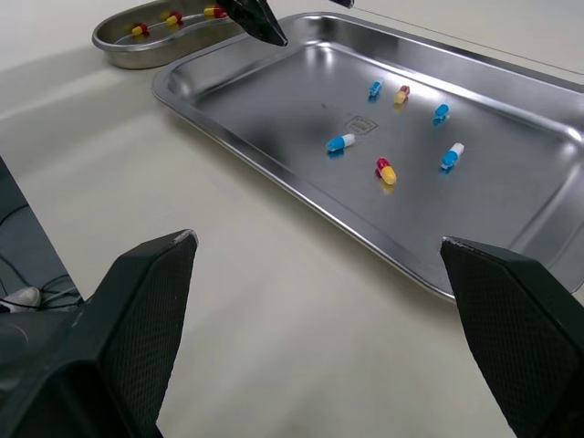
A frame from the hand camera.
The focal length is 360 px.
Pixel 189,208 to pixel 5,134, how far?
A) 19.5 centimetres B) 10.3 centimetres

A) 19.5 centimetres

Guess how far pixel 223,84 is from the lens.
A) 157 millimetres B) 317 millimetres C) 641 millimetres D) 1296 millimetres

B) 317 millimetres

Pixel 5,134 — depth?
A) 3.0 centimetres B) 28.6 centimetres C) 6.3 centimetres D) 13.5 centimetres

B) 28.6 centimetres

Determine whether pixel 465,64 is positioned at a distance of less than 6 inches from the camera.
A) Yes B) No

B) No

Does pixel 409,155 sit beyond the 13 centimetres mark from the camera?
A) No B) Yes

B) Yes

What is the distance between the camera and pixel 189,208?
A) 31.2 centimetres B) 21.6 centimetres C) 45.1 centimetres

B) 21.6 centimetres

